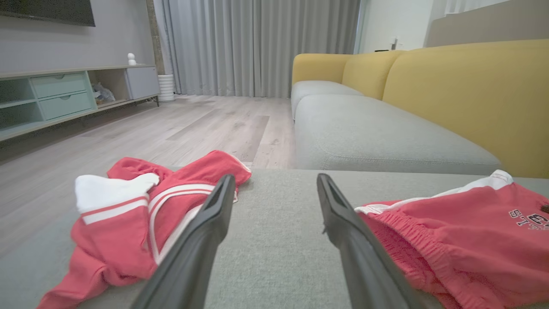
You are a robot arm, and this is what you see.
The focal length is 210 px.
1. How far is the low cabinet at 64,95 from me, looking through this camera?
That's 150 cm.
2. Please identify which of the shorts at 471,240 and the yellow sofa at 450,85 is nearest the camera.
The shorts is nearer the lens.
3. Can you estimate how far the spot at pixel 444,260 is from the yellow sofa at 450,85?
That's roughly 102 cm.
4. depth of the spot at pixel 421,76
Around 107 cm.
5. Which one is closer to the lens, the spot at pixel 405,241 or the spot at pixel 237,99, in this image?
The spot at pixel 405,241, by the look of it.
6. What's the camera depth reading for the spot at pixel 198,292?
Around 6 cm.
